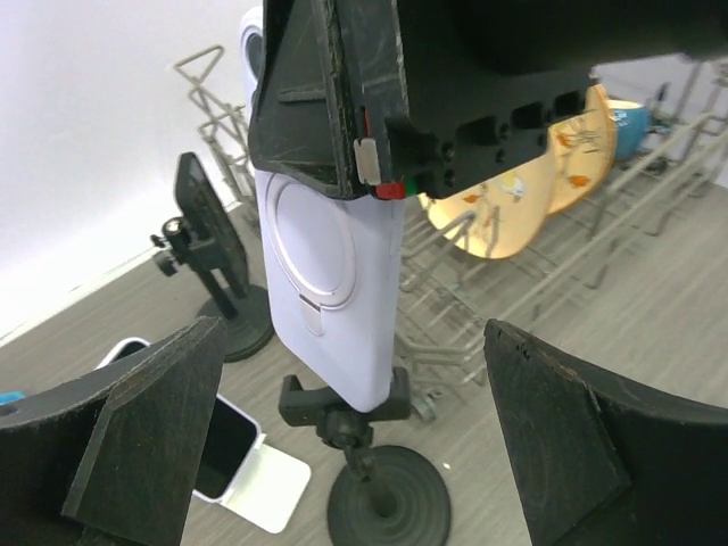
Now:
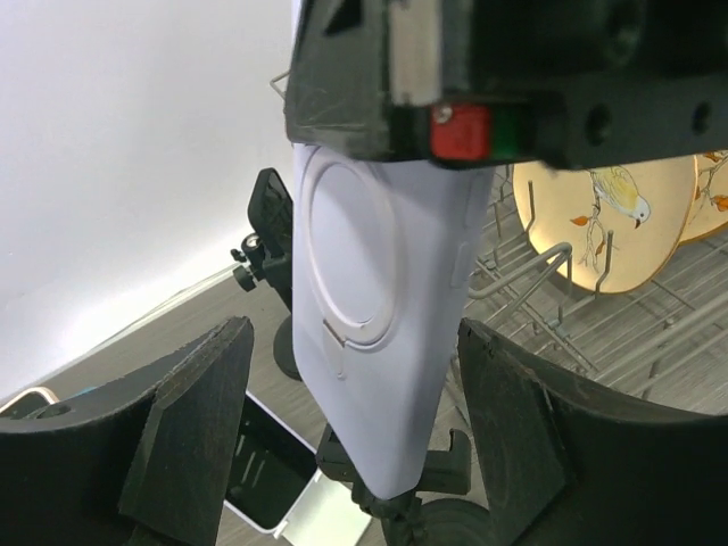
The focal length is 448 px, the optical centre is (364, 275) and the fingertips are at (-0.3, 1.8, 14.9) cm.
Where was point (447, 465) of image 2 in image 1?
[395, 394]
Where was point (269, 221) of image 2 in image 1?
[194, 204]
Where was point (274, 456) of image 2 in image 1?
[214, 431]
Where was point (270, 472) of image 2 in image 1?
[212, 445]
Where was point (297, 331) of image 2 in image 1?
[275, 307]
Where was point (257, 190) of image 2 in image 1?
[181, 174]
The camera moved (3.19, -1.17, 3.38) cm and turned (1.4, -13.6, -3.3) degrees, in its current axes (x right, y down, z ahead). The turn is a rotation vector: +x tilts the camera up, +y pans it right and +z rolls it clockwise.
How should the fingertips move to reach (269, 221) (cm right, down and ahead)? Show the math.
In image 1: (194, 204)
Lens distortion: small
Without the rotation = (194, 204) rotated by (-1.4, 13.6, 3.3) degrees = (312, 213)
Disparity in x = 312 - 269 = 43 px
Pixels from centre = 312 - 364 = -52 px
Depth = (focal length * move right - pixels from centre * move ahead) / disparity = (448 * 3.19 - (-52) * 3.38) / 43 = (1429.12 - (-175.76)) / 43 = 1604.88 / 43 = 37.3 cm
Right of the camera = (x - centre x) * depth / focal length = (269 - 364) * 37.3 / 448 = -7.9 cm
Down from the camera = (y - centre y) * depth / focal length = (221 - 275) * 37.3 / 448 = -4.5 cm
Offset = (right, down, depth) - fingertips = (-7.9, -4.5, 37.3) - (-0.3, 1.8, 14.9) = (-7.6, -6.3, 22.4) cm
If I closed now, would that point be between the fingertips? no
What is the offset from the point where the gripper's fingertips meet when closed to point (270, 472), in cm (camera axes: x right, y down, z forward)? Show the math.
In image 1: (212, 445)
Lens distortion: small
Without the rotation = (212, 445) rotated by (-1.4, 13.6, 3.3) degrees = (314, 443)
Disparity in x = 314 - 270 = 44 px
Pixels from centre = 314 - 364 = -50 px
Depth = (focal length * move right - pixels from centre * move ahead) / disparity = (448 * 3.19 - (-50) * 3.38) / 44 = (1429.12 - (-169)) / 44 = 1598.12 / 44 = 36.3 cm
Right of the camera ≈ -7.8 cm
Down from the camera ≈ 16.1 cm
Offset = (right, down, depth) - fingertips = (-7.8, 16.1, 36.3) - (-0.3, 1.8, 14.9) = (-7.5, 14.3, 21.4) cm
If I closed now, would that point be between the fingertips? no
